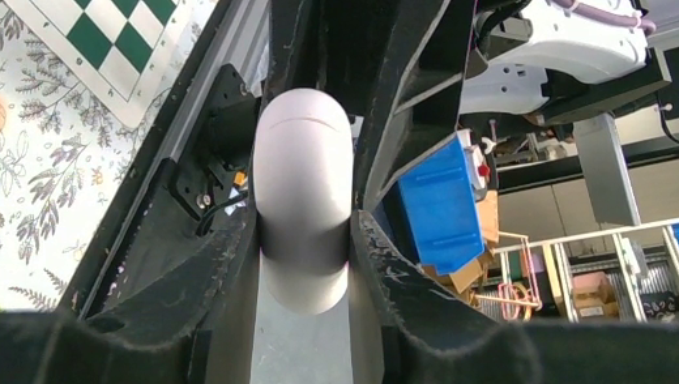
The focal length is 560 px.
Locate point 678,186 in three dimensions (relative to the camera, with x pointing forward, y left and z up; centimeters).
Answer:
(442.3, -259.0, 5.3)

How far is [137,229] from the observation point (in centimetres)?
45.7

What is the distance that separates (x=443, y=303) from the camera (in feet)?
0.283

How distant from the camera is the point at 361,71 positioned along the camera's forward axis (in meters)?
0.217

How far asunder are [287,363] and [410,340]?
1.932 ft

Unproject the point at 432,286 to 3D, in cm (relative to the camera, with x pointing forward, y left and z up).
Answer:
(9.4, -1.5, -1.5)

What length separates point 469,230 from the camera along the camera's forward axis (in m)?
0.971

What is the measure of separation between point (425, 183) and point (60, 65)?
648 mm

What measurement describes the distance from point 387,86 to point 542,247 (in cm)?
433.7

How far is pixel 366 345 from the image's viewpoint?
9.3 cm

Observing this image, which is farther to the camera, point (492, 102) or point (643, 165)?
point (643, 165)

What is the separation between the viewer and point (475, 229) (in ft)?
3.161

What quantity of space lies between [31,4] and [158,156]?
0.534ft

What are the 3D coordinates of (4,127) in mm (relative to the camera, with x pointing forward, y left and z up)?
(361, 225, 43)

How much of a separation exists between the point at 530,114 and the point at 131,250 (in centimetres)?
39.2

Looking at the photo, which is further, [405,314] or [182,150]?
[182,150]

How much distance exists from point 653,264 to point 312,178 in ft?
14.959

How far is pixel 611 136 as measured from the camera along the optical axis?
0.997 m

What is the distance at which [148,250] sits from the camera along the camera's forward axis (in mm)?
462

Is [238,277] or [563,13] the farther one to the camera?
[563,13]

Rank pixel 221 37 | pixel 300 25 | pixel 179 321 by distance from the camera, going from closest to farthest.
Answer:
pixel 179 321 < pixel 300 25 < pixel 221 37

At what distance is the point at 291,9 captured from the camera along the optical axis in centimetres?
17.6

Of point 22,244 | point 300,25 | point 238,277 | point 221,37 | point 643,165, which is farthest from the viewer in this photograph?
point 643,165
